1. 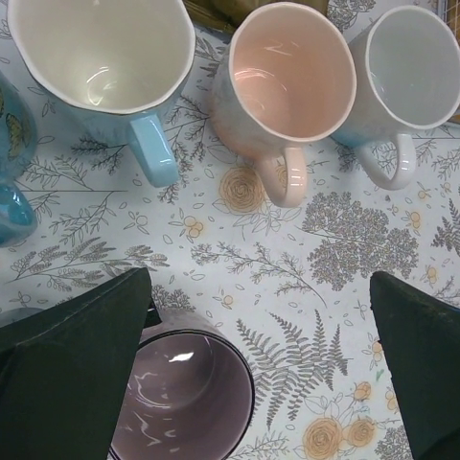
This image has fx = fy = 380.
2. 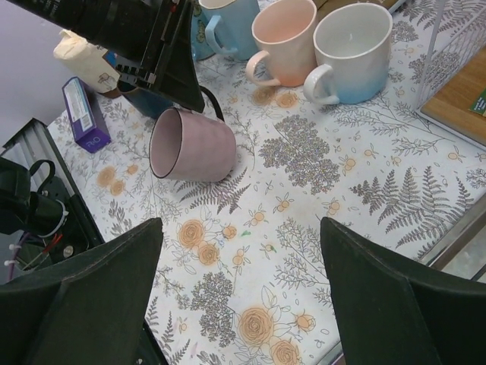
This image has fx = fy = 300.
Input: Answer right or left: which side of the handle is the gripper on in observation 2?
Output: Left
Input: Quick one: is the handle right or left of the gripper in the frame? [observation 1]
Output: Left
